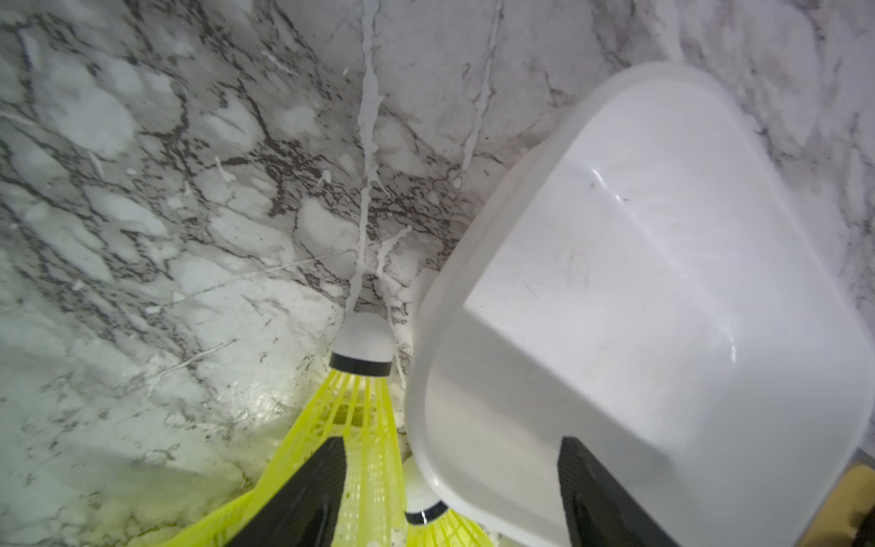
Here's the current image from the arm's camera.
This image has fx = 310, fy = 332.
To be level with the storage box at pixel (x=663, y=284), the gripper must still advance 102 millimetres.
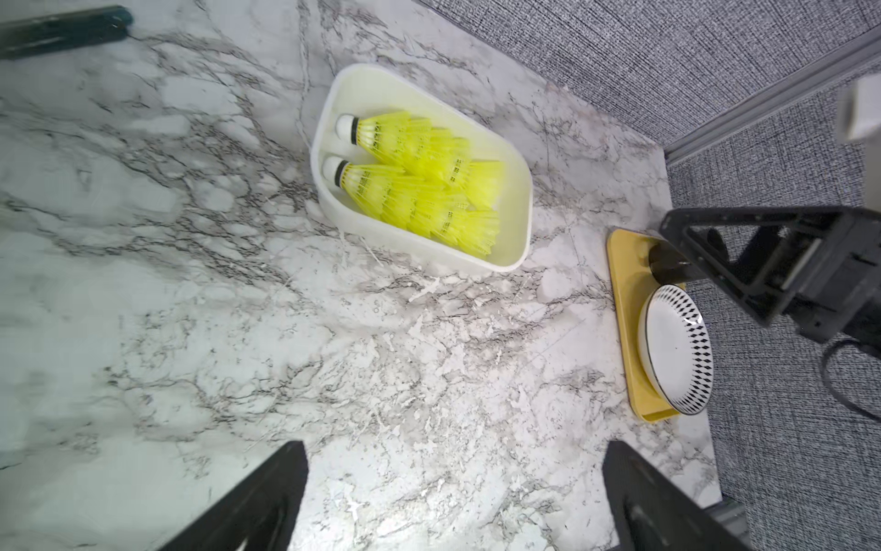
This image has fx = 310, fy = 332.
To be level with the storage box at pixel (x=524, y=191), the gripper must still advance 321 millimetres.
